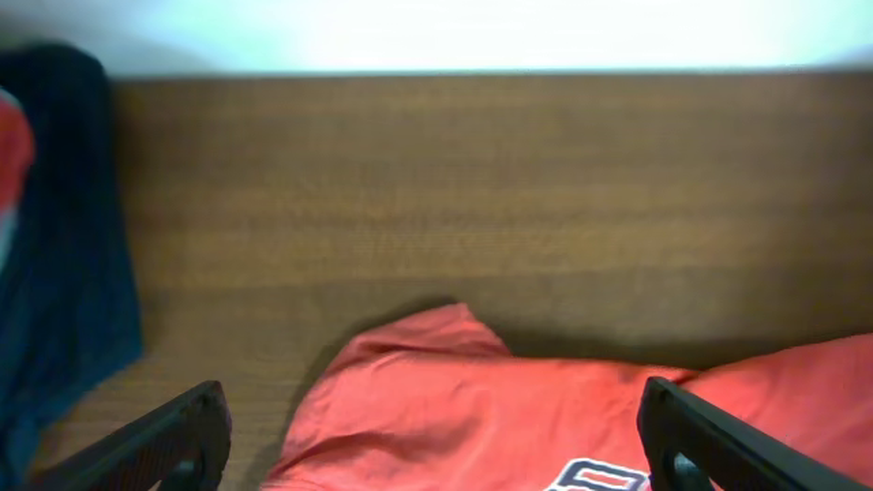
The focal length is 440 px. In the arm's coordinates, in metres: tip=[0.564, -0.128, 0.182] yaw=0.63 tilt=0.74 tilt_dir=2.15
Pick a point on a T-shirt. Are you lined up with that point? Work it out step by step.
T-shirt: at (431, 413)
Where the gripper would land, going straight down: (422, 385)
Offset right in the picture ≈ 0.006 m
Offset up in the picture ≈ -0.016 m
Picture right, in the arm's axes = (cos(yaw), sin(yaw)) = (cos(0.63), sin(0.63)) = (0.808, 0.589)
Picture up, in the arm's axes = (-sin(yaw), cos(yaw)) = (-0.589, 0.808)
Move = offset right × picture right + offset up × picture up = 0.006 × (0.808, 0.589) + (-0.016) × (-0.589, 0.808) = (0.014, -0.009) m
Target = tip + move = (0.564, -0.128) + (0.014, -0.009) = (0.578, -0.137) m
Distance to move = √(0.014² + (-0.009)²) = 0.017 m
Lined up (within 0.02 m)? 0.017 < 0.02, so yes
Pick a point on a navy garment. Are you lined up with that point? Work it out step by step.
Navy garment: at (71, 340)
Where the gripper would land, going straight down: (422, 385)
Offset right in the picture ≈ -0.197 m
Offset up in the picture ≈ 0.021 m
Picture right, in the arm's axes = (cos(yaw), sin(yaw)) = (cos(0.63), sin(0.63)) = (0.808, 0.589)
Picture up, in the arm's axes = (-sin(yaw), cos(yaw)) = (-0.589, 0.808)
Move = offset right × picture right + offset up × picture up = -0.197 × (0.808, 0.589) + 0.021 × (-0.589, 0.808) = (-0.172, -0.099) m
Target = tip + move = (0.564, -0.128) + (-0.172, -0.099) = (0.392, -0.227) m
Distance to move = √((-0.172)² + (-0.099)²) = 0.198 m
Lined up (within 0.02 m)? 0.198 ≥ 0.02, so no
